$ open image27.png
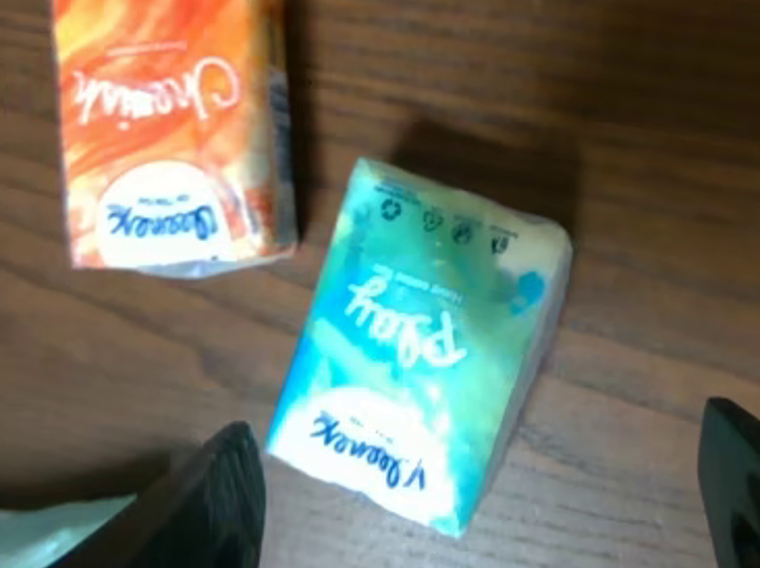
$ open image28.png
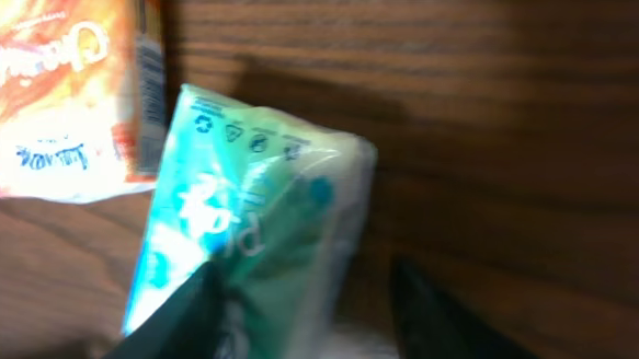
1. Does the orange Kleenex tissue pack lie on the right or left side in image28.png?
Left
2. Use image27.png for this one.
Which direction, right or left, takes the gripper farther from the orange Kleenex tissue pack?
Right
